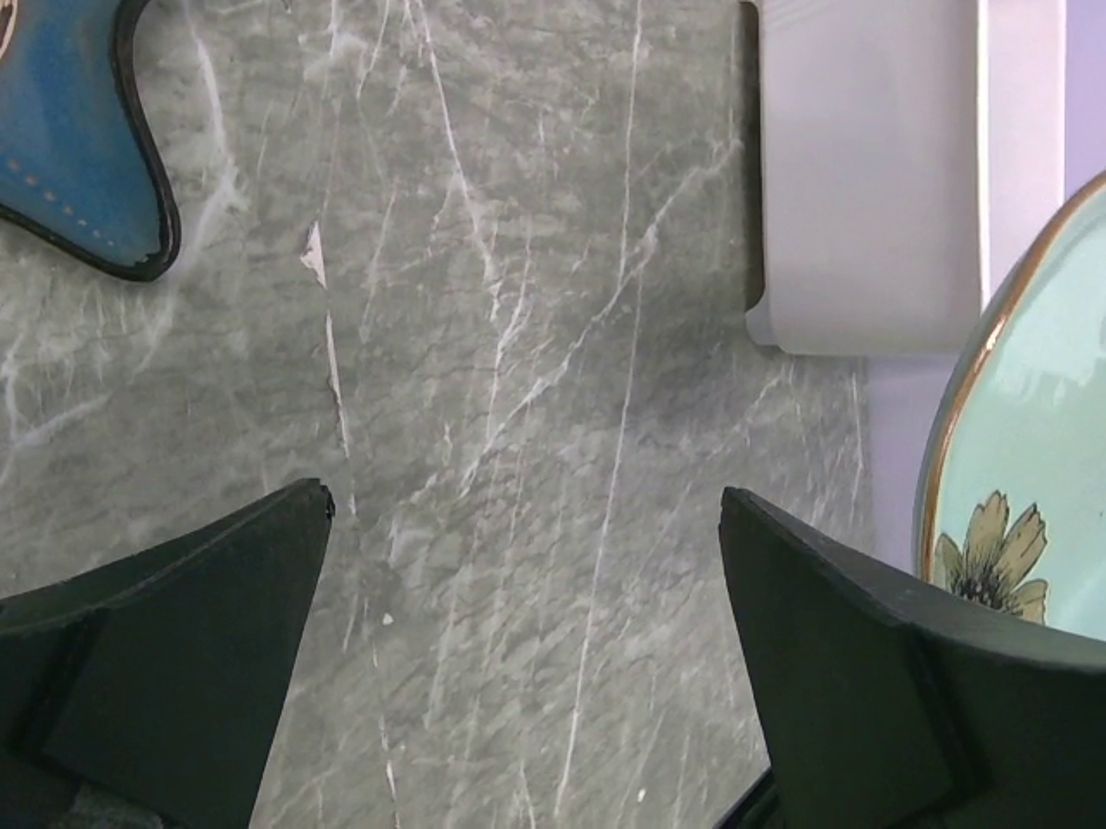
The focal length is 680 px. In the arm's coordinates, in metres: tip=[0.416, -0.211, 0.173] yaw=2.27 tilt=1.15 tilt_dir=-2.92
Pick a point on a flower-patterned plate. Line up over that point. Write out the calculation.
Flower-patterned plate: at (1011, 487)
Where the gripper would land: (246, 480)
Gap right in the image ≈ 0.178 m
Gap up in the image ≈ 0.002 m
Image right, in the arm's axes = (cos(yaw), sin(yaw)) = (cos(2.27), sin(2.27)) = (-0.644, 0.765)
Image up, in the arm's axes = (-sin(yaw), cos(yaw)) = (-0.765, -0.644)
Move = gap right × image right + gap up × image up = 0.178 × (-0.644, 0.765) + 0.002 × (-0.765, -0.644) = (-0.116, 0.135) m
New position = tip + move = (0.416, -0.211) + (-0.116, 0.135) = (0.300, -0.076) m
Distance to move = √((-0.116)² + 0.135²) = 0.178 m
Lined up before the move (within 0.02 m)? 0.178 ≥ 0.02, so no
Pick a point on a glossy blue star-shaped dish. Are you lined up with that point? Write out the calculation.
Glossy blue star-shaped dish: at (82, 173)
Where the gripper would land: (246, 480)
Gap right in the image ≈ -0.063 m
Gap up in the image ≈ 0.092 m
Image right, in the arm's axes = (cos(yaw), sin(yaw)) = (cos(2.27), sin(2.27)) = (-0.644, 0.765)
Image up, in the arm's axes = (-sin(yaw), cos(yaw)) = (-0.765, -0.644)
Move = gap right × image right + gap up × image up = -0.063 × (-0.644, 0.765) + 0.092 × (-0.765, -0.644) = (-0.030, -0.107) m
New position = tip + move = (0.416, -0.211) + (-0.030, -0.107) = (0.386, -0.318) m
Distance to move = √((-0.030)² + (-0.107)²) = 0.111 m
Lined up (within 0.02 m)? 0.111 ≥ 0.02, so no
